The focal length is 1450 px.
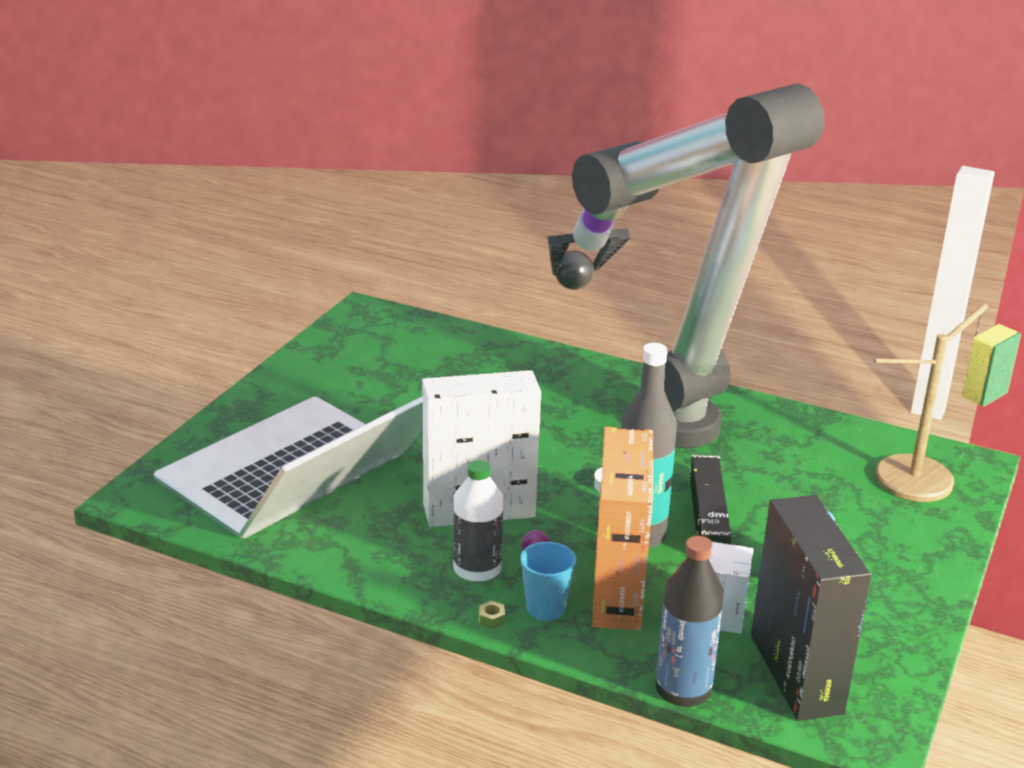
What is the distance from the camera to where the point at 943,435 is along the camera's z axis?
12.488ft

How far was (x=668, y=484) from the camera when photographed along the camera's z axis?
6.603ft

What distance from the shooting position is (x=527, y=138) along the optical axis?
5.197m

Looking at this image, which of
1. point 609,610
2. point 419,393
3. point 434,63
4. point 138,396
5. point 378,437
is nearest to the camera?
point 609,610

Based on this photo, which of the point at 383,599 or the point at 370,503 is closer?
the point at 383,599

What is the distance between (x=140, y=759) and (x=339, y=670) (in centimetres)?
43.4

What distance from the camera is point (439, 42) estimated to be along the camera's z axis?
5023mm

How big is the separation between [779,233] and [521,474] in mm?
3017

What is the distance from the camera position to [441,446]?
79.22 inches

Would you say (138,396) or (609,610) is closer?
(609,610)

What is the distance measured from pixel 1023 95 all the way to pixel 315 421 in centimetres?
366.1

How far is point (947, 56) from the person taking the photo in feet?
16.492

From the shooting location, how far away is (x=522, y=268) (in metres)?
4.600

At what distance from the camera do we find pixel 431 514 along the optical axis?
206.8cm

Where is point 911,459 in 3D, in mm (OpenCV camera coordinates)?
(614, 116, 2237)

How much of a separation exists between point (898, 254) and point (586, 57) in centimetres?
126.3

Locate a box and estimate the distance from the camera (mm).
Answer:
[623, 528], 1815 mm

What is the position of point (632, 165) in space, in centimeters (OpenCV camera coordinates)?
(17.3, -31.4, 209.2)
